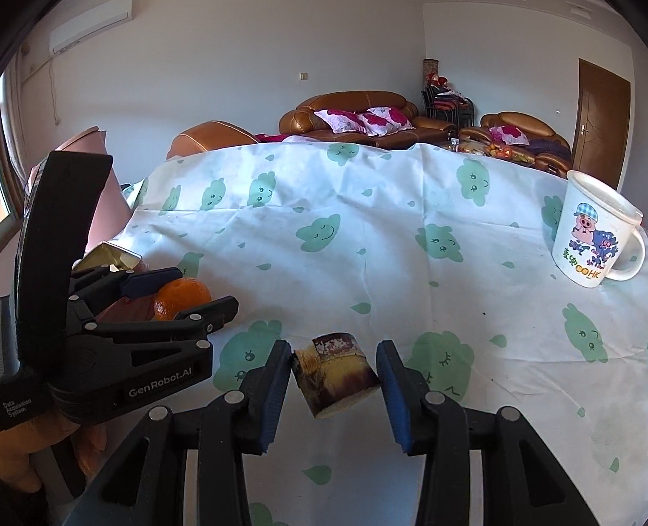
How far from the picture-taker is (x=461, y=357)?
136mm

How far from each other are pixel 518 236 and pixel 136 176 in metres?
2.593

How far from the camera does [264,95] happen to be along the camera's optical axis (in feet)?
7.325

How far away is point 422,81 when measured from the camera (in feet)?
11.065

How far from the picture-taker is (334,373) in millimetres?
95

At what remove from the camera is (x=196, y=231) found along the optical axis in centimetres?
31.6

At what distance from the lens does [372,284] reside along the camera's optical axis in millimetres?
203

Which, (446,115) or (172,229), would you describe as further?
(446,115)

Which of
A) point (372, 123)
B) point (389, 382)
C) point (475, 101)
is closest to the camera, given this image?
point (389, 382)

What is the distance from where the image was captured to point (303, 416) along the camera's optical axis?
0.413 feet

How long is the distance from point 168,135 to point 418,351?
8.405 ft

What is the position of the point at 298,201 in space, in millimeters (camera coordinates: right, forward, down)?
(-33, 335, -81)

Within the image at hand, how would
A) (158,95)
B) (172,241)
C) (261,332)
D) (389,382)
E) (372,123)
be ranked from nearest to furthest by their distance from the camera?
(389,382)
(261,332)
(172,241)
(158,95)
(372,123)

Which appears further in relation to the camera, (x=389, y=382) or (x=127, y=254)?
(x=127, y=254)

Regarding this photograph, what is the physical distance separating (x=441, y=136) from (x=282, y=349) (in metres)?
3.363

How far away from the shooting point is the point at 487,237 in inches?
9.50

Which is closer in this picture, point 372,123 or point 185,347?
point 185,347

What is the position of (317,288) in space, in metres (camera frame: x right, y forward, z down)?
(-0.005, 0.207, 0.021)

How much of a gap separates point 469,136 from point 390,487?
355.8 cm

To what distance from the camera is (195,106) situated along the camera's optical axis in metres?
1.879

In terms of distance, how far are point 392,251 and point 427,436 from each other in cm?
18.0

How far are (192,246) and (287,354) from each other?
9.19 inches

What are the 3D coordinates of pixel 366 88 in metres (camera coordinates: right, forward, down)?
(0.538, 2.877, -2.328)
